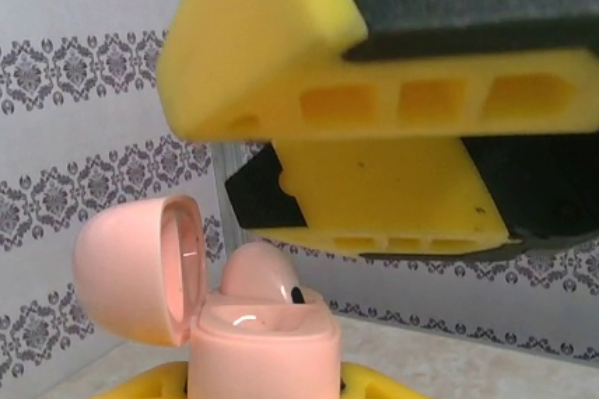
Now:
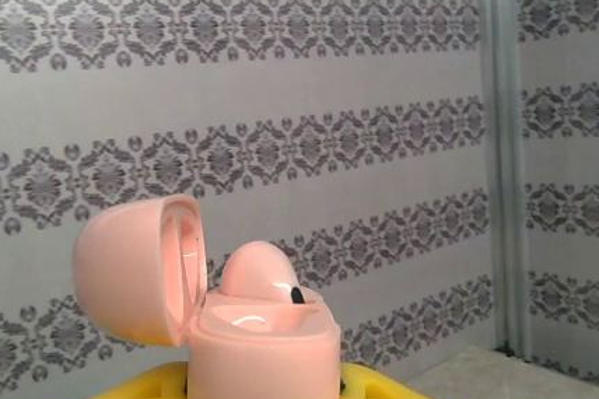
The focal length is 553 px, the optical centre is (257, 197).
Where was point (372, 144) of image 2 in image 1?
[61, 81]
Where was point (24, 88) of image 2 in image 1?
out of view
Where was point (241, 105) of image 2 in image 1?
out of view
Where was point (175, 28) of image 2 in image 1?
out of view
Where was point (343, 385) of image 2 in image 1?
on the gripper
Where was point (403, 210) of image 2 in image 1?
[109, 154]
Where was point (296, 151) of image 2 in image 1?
out of view
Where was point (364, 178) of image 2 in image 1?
[54, 120]
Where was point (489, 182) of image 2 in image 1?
hidden
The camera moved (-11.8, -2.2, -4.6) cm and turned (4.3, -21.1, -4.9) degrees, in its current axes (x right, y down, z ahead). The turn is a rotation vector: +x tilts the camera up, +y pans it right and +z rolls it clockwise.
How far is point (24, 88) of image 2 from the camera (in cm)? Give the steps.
In image 1: out of view, so can't triangulate
Depth ≈ 46.8 cm
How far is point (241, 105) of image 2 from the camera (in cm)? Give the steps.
In image 1: out of view, so can't triangulate
Depth ≈ 58.6 cm
